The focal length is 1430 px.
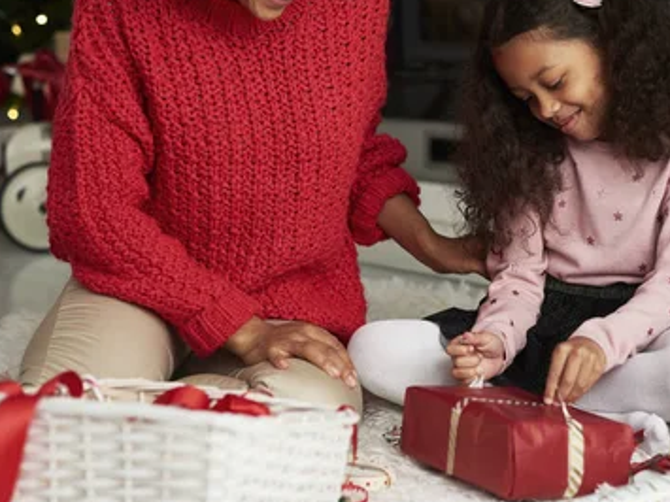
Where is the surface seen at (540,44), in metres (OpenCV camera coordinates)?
(0.26, -0.26, 1.76)

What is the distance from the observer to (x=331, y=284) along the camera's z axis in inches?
79.3

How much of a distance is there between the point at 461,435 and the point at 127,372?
1.45 feet

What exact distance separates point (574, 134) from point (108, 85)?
60 cm

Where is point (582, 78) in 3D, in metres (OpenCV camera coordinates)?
(0.31, -0.22, 1.78)

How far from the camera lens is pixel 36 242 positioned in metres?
3.56

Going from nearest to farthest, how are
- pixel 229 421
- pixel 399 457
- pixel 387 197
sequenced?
pixel 229 421
pixel 399 457
pixel 387 197

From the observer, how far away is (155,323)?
185cm

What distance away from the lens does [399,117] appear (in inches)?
149

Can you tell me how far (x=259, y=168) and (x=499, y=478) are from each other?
0.55 metres

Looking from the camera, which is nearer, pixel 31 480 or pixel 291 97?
pixel 31 480

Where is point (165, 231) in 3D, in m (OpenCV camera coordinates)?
(-0.22, -0.03, 1.90)

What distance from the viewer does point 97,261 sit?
72.0 inches

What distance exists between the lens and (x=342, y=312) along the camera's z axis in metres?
2.01

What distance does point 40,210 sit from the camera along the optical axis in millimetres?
3564

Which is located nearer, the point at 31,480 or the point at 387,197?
the point at 31,480

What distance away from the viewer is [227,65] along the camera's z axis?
1.82 meters

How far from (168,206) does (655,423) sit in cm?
68

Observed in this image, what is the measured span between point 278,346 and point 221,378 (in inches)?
3.3

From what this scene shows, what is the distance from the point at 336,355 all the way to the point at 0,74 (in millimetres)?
2374

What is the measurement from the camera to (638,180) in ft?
6.10

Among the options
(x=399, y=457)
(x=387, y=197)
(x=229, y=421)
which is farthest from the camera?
(x=387, y=197)
